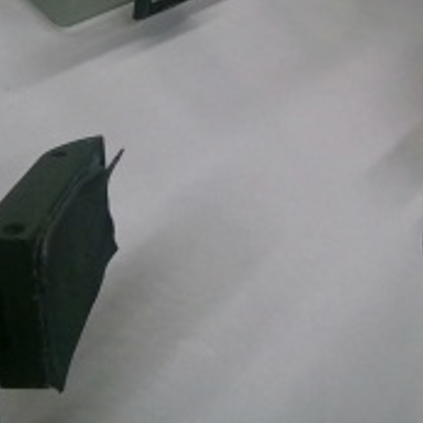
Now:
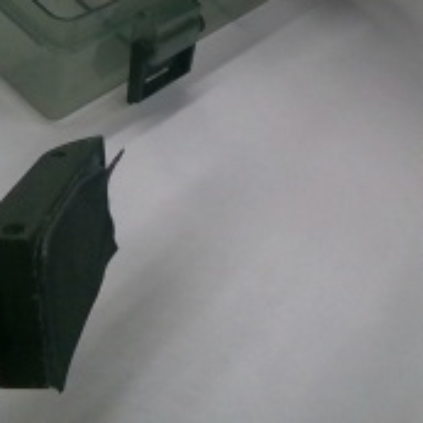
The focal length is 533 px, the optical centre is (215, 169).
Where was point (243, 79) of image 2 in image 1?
[245, 13]
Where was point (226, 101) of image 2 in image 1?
[228, 30]
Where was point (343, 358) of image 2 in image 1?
[328, 263]
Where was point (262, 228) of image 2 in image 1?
[257, 144]
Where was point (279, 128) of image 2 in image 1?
[278, 59]
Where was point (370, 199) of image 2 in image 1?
[362, 130]
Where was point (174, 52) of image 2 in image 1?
out of view
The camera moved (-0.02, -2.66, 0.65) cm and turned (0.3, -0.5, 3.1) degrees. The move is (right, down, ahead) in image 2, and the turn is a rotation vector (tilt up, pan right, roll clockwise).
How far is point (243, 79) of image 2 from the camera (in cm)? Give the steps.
Same point in image 1: (245, 13)
Lens distortion: small
Corrected for the turn = (245, 13) rotated by (-0.3, 0.5, -3.1) degrees = (241, 14)
Parallax in y = 14 - 79 = -65 px
Pixels from centre = 14 - 169 = -155 px
Depth = (focal length * move down - pixels from centre * move ahead) / parallax = (533 * (-2.66) - (-155) * 0.65) / (-65) = (-1417.78 - (-100.75)) / (-65) = -1317.03 / (-65) = 20.3 cm
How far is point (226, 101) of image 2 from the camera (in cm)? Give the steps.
Same point in image 1: (228, 30)
Lens distortion: small
Corrected for the turn = (228, 30) rotated by (-0.3, 0.5, -3.1) degrees = (225, 32)
Parallax in y = 32 - 101 = -69 px
Pixels from centre = 32 - 169 = -137 px
Depth = (focal length * move down - pixels from centre * move ahead) / parallax = (533 * (-2.66) - (-137) * 0.65) / (-69) = (-1417.78 - (-89.05)) / (-69) = -1328.73 / (-69) = 19.3 cm
